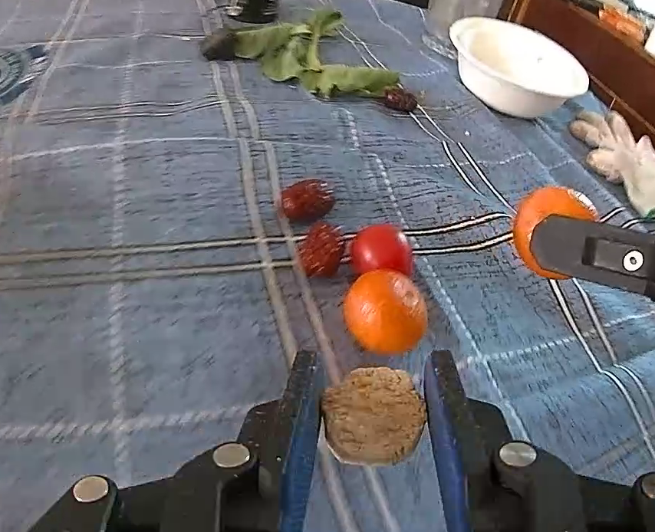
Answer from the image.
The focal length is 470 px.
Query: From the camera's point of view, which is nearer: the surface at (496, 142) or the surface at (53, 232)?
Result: the surface at (53, 232)
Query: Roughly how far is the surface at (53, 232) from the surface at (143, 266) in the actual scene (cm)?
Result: about 5.4cm
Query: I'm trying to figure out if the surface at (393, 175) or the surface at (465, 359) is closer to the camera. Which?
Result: the surface at (465, 359)
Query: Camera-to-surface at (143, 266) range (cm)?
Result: about 20.7cm
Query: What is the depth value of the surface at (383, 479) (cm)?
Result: about 16.0cm
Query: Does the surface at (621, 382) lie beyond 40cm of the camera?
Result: no
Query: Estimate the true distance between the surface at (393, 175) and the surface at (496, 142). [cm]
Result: about 12.5cm
